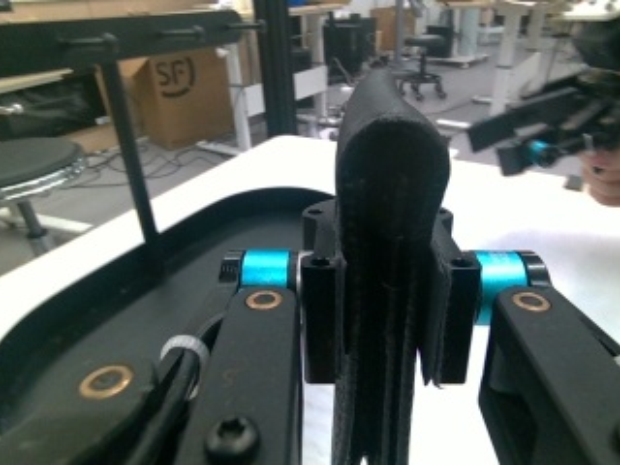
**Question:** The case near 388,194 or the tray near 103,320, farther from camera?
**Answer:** the tray

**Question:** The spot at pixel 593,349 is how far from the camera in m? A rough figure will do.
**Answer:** about 0.06 m

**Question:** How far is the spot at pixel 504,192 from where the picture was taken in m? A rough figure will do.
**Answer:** about 0.46 m

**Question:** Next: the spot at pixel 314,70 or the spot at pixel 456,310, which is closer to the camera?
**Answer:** the spot at pixel 456,310

